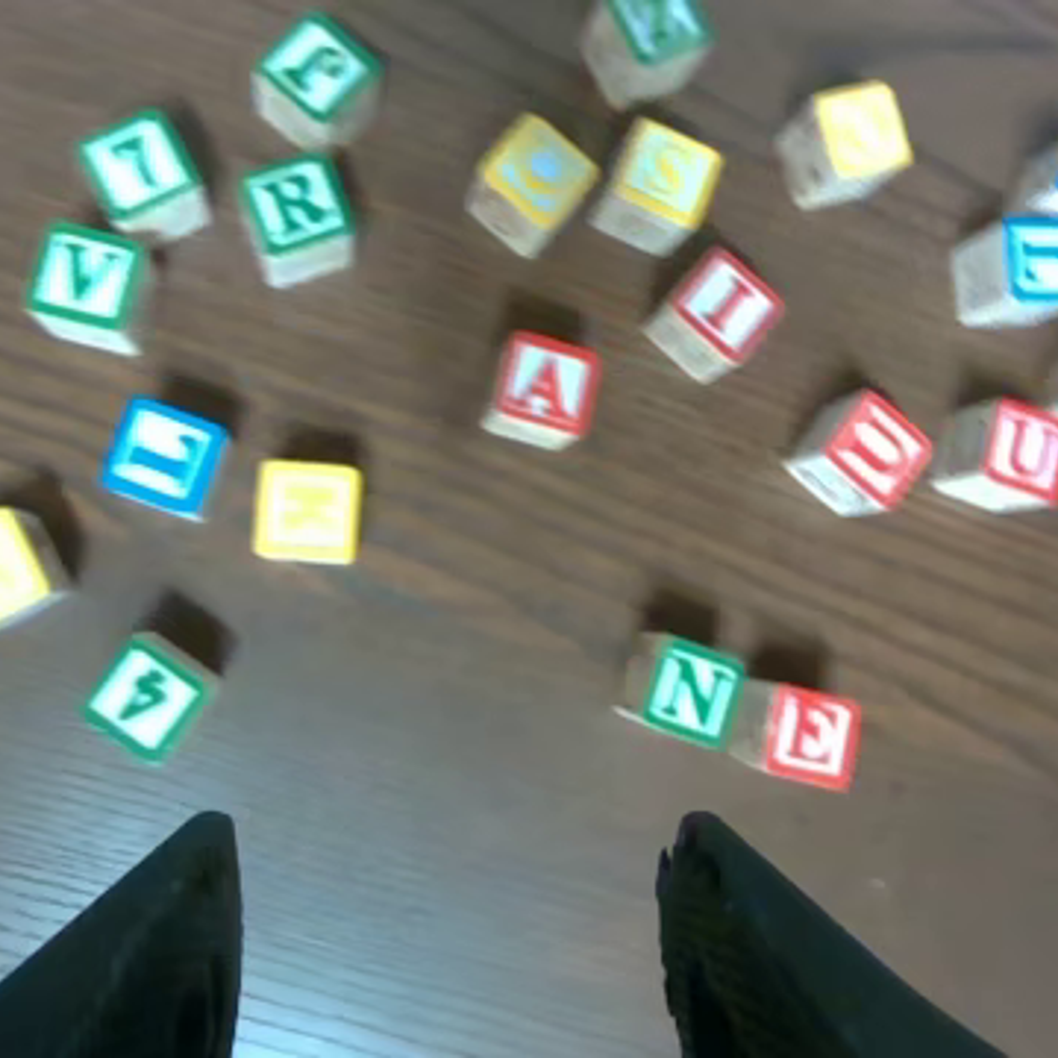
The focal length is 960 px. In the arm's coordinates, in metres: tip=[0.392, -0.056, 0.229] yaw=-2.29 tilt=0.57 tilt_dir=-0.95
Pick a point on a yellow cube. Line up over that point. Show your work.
Yellow cube: pixel (304, 489)
Spot straight below the gripper: (340, 695)
Error right in the picture ≈ -0.013 m
Error up in the picture ≈ 0.065 m
Picture right, in the arm's axes = (cos(yaw), sin(yaw)) = (cos(-2.29), sin(-2.29)) = (-0.659, -0.752)
Picture up, in the arm's axes = (-sin(yaw), cos(yaw)) = (0.752, -0.659)
Move = error right × picture right + error up × picture up = -0.013 × (-0.659, -0.752) + 0.065 × (0.752, -0.659) = (0.057, -0.033) m
New position = tip + move = (0.392, -0.056) + (0.057, -0.033) = (0.449, -0.089) m
Length of the move = √(0.057² + (-0.033)²) = 0.066 m
Lined up before moving (within 0.02 m)? 0.066 ≥ 0.02, so no
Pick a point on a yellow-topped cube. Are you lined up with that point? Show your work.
Yellow-topped cube: pixel (539, 174)
Spot straight below the gripper: (340, 695)
Error right in the picture ≈ 0.061 m
Error up in the picture ≈ 0.173 m
Picture right, in the arm's axes = (cos(yaw), sin(yaw)) = (cos(-2.29), sin(-2.29)) = (-0.659, -0.752)
Picture up, in the arm's axes = (-sin(yaw), cos(yaw)) = (0.752, -0.659)
Move = error right × picture right + error up × picture up = 0.061 × (-0.659, -0.752) + 0.173 × (0.752, -0.659) = (0.090, -0.160) m
New position = tip + move = (0.392, -0.056) + (0.090, -0.160) = (0.482, -0.216) m
Length of the move = √(0.090² + (-0.160)²) = 0.184 m
Lined up (within 0.02 m)? 0.184 ≥ 0.02, so no
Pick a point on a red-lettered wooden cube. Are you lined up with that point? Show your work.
Red-lettered wooden cube: pixel (721, 310)
Spot straight below the gripper: (340, 695)
Error right in the picture ≈ 0.124 m
Error up in the picture ≈ 0.130 m
Picture right, in the arm's axes = (cos(yaw), sin(yaw)) = (cos(-2.29), sin(-2.29)) = (-0.659, -0.752)
Picture up, in the arm's axes = (-sin(yaw), cos(yaw)) = (0.752, -0.659)
Move = error right × picture right + error up × picture up = 0.124 × (-0.659, -0.752) + 0.130 × (0.752, -0.659) = (0.016, -0.179) m
New position = tip + move = (0.392, -0.056) + (0.016, -0.179) = (0.408, -0.235) m
Length of the move = √(0.016² + (-0.179)²) = 0.180 m
Lined up (within 0.02 m)? 0.180 ≥ 0.02, so no
